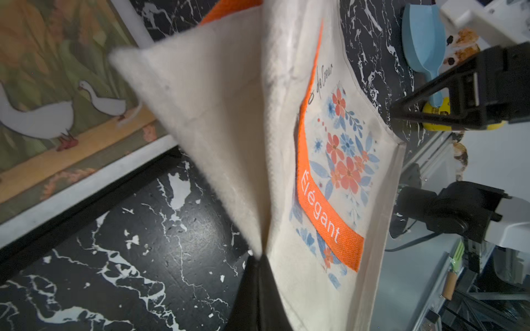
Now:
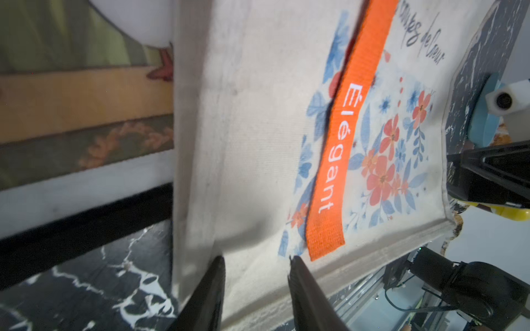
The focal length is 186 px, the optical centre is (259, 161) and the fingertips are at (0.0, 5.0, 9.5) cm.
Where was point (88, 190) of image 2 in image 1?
[46, 209]
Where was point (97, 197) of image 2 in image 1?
[52, 211]
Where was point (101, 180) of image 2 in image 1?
[51, 203]
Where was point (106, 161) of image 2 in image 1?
[51, 194]
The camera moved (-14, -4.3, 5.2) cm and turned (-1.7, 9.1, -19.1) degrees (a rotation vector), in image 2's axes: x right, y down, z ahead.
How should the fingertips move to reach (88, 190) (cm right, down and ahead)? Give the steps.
Same point in image 1: (46, 209)
Lens distortion: small
Corrected for the turn = (46, 209) rotated by (1.7, -9.1, 19.1) degrees = (-42, 119)
Parallax in x = -42 - 88 = -130 px
Pixels from centre = -42 - 259 = -301 px
Depth = (focal length * move right - pixels from centre * move ahead) / parallax = (186 * (-14) - (-301) * 5.2) / (-130) = (-2604 - (-1565.2)) / (-130) = -1038.8 / (-130) = 8.0 cm
Right of the camera = (x - centre x) * depth / focal length = (88 - 259) * 8.0 / 186 = -7.4 cm
Down from the camera = (y - centre y) * depth / focal length = (190 - 161) * 8.0 / 186 = 1.2 cm
Offset = (right, down, depth) - fingertips = (-7.4, 1.2, 8.0) - (0.0, 5.0, 9.5) = (-7.4, -3.8, -1.5) cm
Between the fingers? no
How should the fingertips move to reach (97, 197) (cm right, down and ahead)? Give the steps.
Same point in image 1: (52, 211)
Lens distortion: small
Corrected for the turn = (52, 211) rotated by (1.7, -9.1, 19.1) degrees = (-34, 124)
Parallax in x = -34 - 97 = -131 px
Pixels from centre = -34 - 259 = -293 px
Depth = (focal length * move right - pixels from centre * move ahead) / parallax = (186 * (-14) - (-293) * 5.2) / (-131) = (-2604 - (-1523.6)) / (-131) = -1080.4 / (-131) = 8.2 cm
Right of the camera = (x - centre x) * depth / focal length = (97 - 259) * 8.2 / 186 = -7.1 cm
Down from the camera = (y - centre y) * depth / focal length = (197 - 161) * 8.2 / 186 = 1.6 cm
Offset = (right, down, depth) - fingertips = (-7.1, 1.6, 8.2) - (0.0, 5.0, 9.5) = (-7.1, -3.4, -1.3) cm
Between the fingers? no
